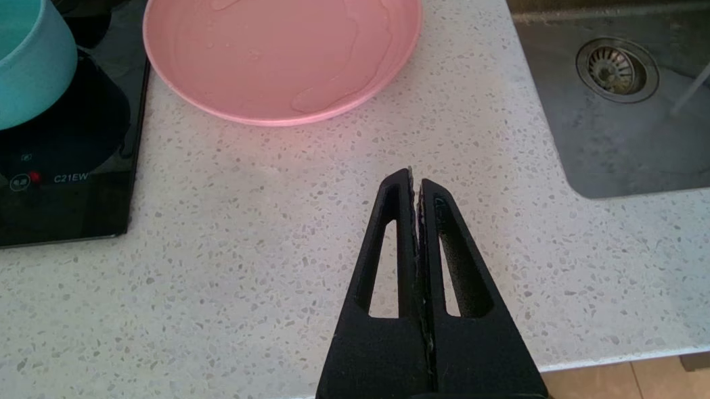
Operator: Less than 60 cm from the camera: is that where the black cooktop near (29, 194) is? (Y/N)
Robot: Y.
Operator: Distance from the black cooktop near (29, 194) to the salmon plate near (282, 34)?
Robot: The distance is about 21.2 cm.
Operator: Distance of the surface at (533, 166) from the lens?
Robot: About 30.5 cm.
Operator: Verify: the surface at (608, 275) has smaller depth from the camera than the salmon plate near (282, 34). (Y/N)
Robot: Y.
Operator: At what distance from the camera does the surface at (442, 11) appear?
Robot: About 37.2 cm from the camera.
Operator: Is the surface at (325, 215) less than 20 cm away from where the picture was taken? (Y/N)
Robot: N.
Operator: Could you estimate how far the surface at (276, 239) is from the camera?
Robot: Maybe 28.4 cm.
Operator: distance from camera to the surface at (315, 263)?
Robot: About 27.7 cm.
